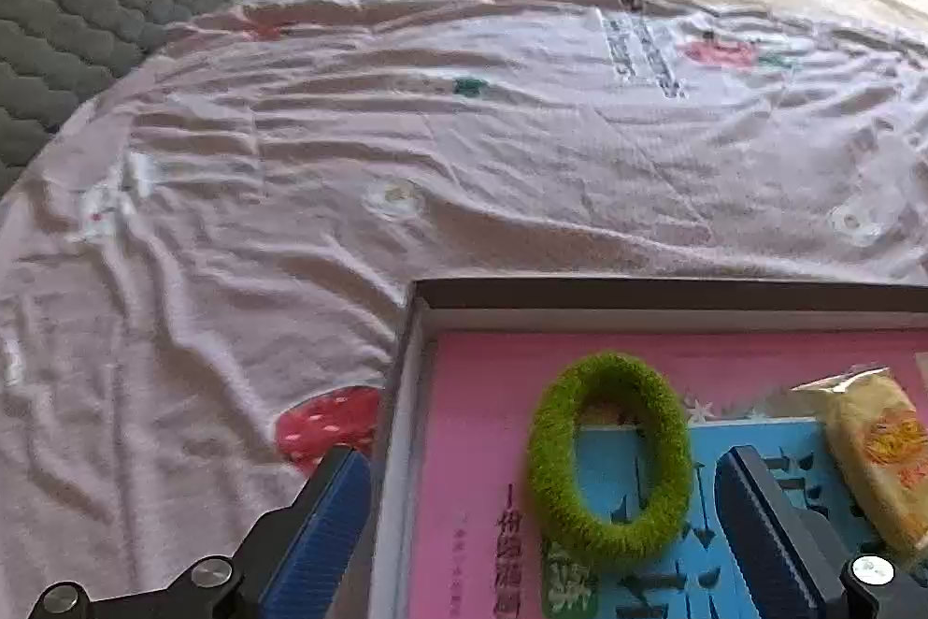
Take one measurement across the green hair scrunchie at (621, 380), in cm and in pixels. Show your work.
Real span ≈ 6.0 cm
Edge pixels: (527, 460), (691, 460)
Apparent span = 691 - 527 = 164 px
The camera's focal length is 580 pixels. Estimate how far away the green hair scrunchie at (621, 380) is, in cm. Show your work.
Distance = focal length × real span / apparent span = 580 × 6.0 / 164 = 21.2 cm
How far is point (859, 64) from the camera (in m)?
0.52
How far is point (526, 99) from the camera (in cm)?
39.9
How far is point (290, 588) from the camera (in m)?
0.07
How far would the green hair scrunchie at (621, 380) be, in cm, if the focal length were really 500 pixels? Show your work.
Distance = focal length × real span / apparent span = 500 × 6.0 / 164 = 18.3 cm
